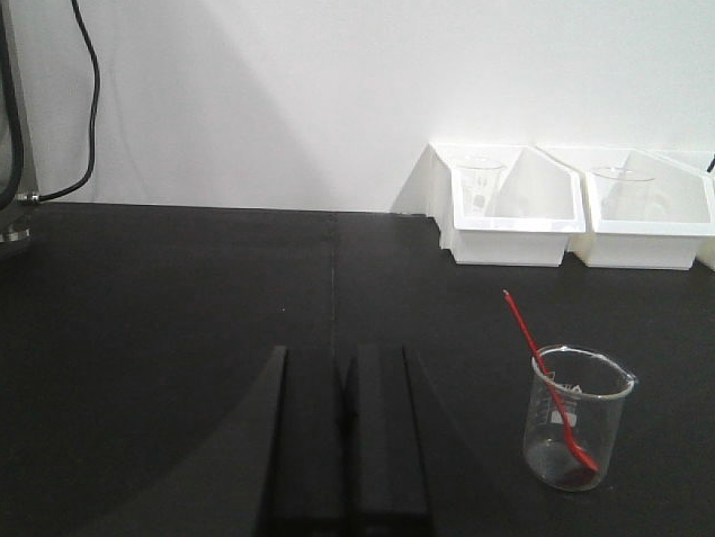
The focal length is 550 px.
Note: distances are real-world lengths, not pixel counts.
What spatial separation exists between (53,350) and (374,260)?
34.9 cm

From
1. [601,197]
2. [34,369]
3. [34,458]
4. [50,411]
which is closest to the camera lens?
[34,458]

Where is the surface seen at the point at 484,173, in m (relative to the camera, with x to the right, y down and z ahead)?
(0.183, -0.136, 0.800)

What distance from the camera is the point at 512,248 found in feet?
2.15

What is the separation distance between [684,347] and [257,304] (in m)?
0.40

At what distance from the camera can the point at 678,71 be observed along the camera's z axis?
2.591 feet

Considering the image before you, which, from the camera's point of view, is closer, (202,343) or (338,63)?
(202,343)

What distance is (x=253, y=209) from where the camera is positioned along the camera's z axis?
833 mm

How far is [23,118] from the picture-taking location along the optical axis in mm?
648

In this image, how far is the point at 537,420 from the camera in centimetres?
35.0

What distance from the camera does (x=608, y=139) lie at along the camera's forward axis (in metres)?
0.83

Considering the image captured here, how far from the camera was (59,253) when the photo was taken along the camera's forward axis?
64.3 centimetres

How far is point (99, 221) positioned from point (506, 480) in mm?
627

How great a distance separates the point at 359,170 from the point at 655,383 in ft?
1.63

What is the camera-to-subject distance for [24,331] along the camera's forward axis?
19.04 inches

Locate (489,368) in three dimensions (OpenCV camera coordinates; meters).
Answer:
(0.108, 0.082, 0.467)

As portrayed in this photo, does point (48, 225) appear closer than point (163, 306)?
No

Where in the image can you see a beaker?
(610, 430)
